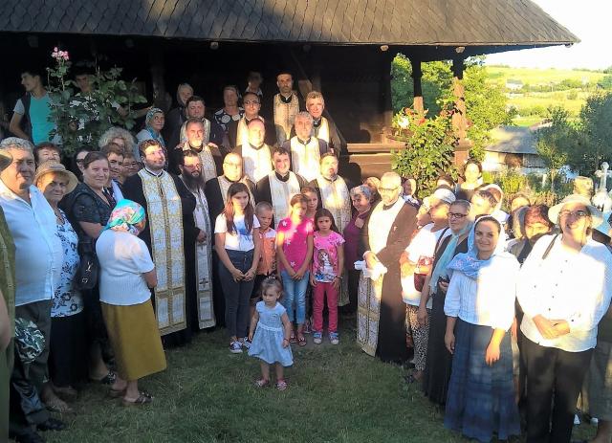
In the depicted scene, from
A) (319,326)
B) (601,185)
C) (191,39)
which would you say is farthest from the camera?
(601,185)

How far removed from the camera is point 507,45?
26.6 feet

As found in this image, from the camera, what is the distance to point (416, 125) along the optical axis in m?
7.51

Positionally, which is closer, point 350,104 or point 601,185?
point 350,104

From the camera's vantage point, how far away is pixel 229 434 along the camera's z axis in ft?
12.9

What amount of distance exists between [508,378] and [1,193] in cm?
343

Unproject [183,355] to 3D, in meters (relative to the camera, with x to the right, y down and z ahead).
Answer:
(-1.14, 1.25, 5.35)

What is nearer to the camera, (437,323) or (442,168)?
(437,323)

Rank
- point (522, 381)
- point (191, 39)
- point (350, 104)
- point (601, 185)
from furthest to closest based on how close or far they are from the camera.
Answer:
point (601, 185) > point (350, 104) > point (191, 39) > point (522, 381)

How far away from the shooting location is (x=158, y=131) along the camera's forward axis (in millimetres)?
6242

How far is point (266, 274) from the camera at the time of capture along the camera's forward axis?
5664 mm

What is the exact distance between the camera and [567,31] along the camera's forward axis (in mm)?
8297

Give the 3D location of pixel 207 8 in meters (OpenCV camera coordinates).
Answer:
(-1.22, -2.66, 7.16)

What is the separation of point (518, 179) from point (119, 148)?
31.2 m

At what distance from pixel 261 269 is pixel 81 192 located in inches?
77.9

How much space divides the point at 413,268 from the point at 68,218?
8.94 feet

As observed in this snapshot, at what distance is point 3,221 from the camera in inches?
131

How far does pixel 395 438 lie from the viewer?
12.8ft

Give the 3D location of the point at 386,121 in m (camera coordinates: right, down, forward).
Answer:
(1.56, -1.94, 11.12)

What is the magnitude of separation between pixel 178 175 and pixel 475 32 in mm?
4620

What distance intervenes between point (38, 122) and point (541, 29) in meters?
6.85

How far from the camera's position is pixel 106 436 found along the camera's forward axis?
390 cm

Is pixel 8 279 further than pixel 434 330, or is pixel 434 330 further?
pixel 434 330
